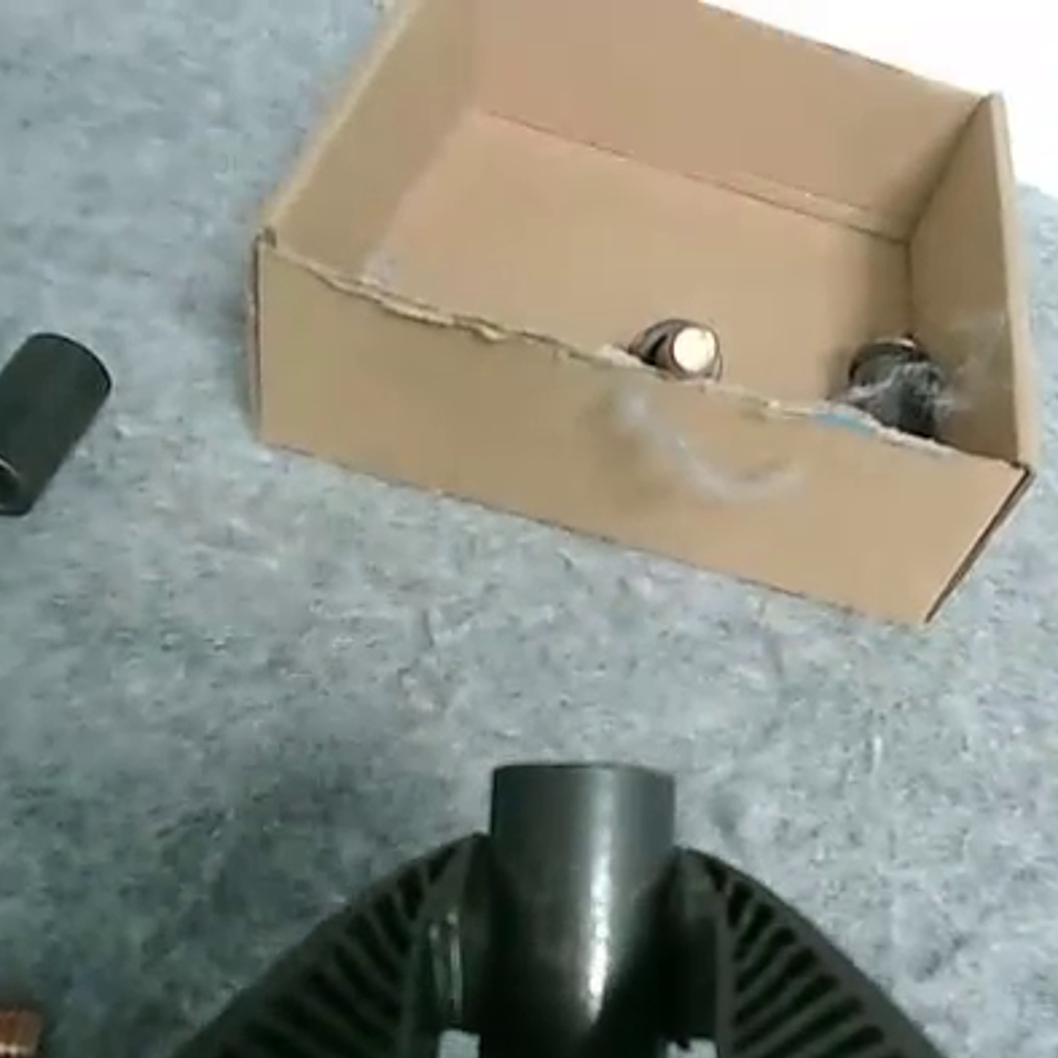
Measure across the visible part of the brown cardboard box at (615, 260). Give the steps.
Real span ≈ 14.9 cm
Edge pixels: (296, 171), (1030, 377)
Span in pixels = √((1030 − 296)² + (377 − 171)²) = 762 px
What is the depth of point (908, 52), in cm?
40.2
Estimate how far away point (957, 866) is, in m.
0.230
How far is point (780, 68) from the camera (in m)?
0.325
